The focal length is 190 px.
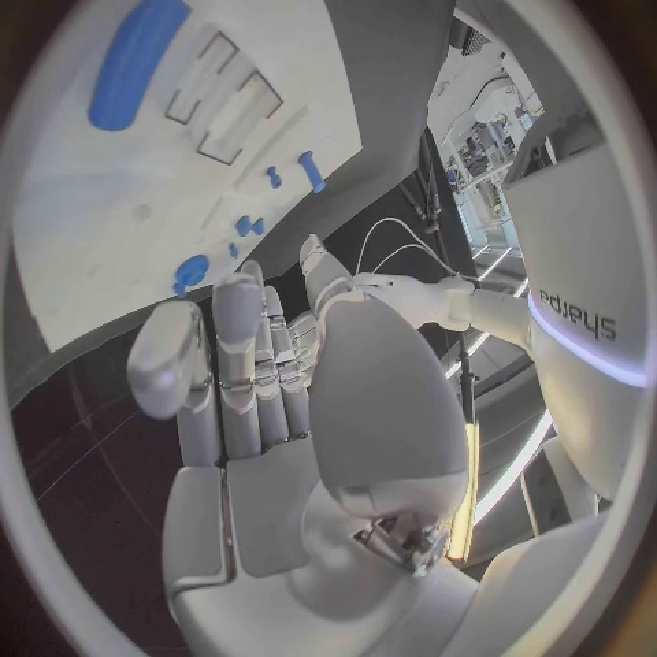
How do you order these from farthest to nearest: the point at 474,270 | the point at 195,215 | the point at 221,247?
the point at 474,270 > the point at 221,247 > the point at 195,215

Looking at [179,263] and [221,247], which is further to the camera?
[221,247]

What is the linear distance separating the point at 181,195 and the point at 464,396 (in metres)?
0.813

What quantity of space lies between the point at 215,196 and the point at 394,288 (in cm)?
32.9

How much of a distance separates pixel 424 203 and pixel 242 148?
29.08 inches

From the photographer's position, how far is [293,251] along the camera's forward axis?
0.620 metres

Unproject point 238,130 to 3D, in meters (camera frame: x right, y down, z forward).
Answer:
(-0.066, -0.125, 0.106)

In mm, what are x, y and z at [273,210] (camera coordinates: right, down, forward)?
(-83, -162, 287)

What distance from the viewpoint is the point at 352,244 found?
0.713m

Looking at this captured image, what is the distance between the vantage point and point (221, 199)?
0.182m

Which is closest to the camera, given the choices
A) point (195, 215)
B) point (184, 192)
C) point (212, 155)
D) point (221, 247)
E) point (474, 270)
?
point (212, 155)

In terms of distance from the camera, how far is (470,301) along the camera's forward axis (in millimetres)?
390

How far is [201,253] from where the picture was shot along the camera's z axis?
0.841 ft

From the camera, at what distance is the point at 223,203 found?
0.628 ft

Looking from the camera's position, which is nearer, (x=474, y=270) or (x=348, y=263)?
(x=348, y=263)

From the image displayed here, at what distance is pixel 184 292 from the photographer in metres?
0.274

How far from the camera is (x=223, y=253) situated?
31.1 cm

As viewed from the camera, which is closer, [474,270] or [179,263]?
[179,263]

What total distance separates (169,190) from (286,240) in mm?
382

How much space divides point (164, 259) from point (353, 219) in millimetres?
657

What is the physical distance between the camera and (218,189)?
0.542 feet

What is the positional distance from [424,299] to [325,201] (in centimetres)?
29.3

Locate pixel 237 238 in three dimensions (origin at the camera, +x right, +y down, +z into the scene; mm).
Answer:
(-149, -126, 293)
